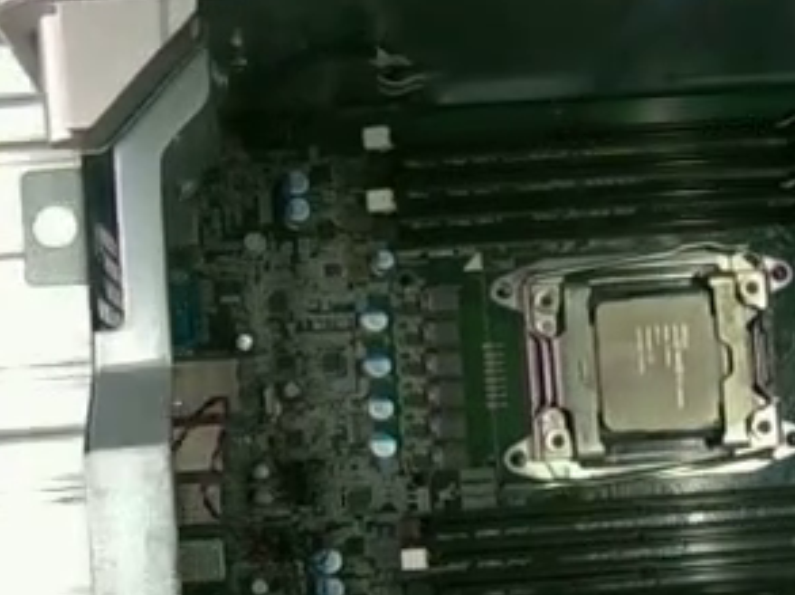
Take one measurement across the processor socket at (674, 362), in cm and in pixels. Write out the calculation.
Actual size ~ 8.0 cm
Edges: (528, 374), (766, 355)
Apparent size = sqrt((766 - 528)**2 + (374 - 355)**2) = 239 px
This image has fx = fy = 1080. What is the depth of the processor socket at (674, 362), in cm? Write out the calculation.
Distance = focal length * actual size / apparent size = 1080 * 8.0 / 239 = 36.2 cm
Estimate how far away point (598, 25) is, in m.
0.297
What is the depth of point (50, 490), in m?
0.374
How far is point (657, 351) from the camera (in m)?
0.354
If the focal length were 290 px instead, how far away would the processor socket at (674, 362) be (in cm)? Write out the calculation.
Distance = focal length * actual size / apparent size = 290 * 8.0 / 239 = 9.7 cm
